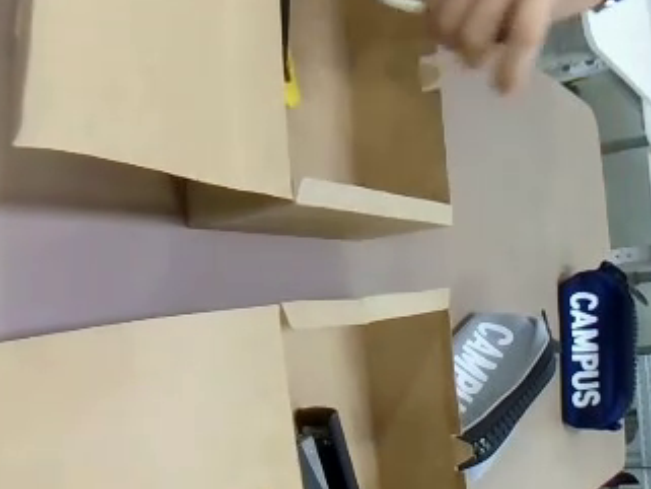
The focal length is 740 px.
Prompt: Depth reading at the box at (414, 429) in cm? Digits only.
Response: 53.9

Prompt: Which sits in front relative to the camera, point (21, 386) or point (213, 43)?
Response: point (21, 386)

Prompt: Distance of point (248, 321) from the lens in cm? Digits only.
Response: 35.8

